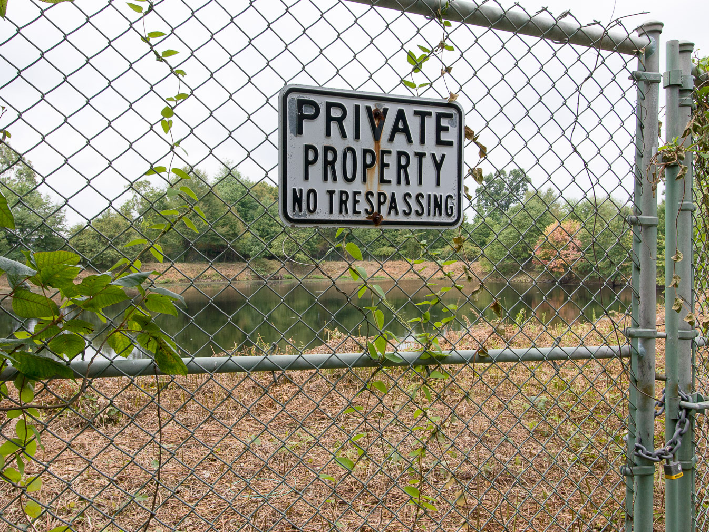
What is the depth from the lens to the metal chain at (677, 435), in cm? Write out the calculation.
Opposite edges: (634, 455), (689, 418)
True size parallel to the image plane ≈ 21.7 cm
Size in the image = sqrt((689 - 634)^2 + (455 - 418)^2) = 66 px
Focal length ≈ 490 px
Depth = focal length * true size / size in the image = 490 * 21.7 / 66 = 161.1 cm
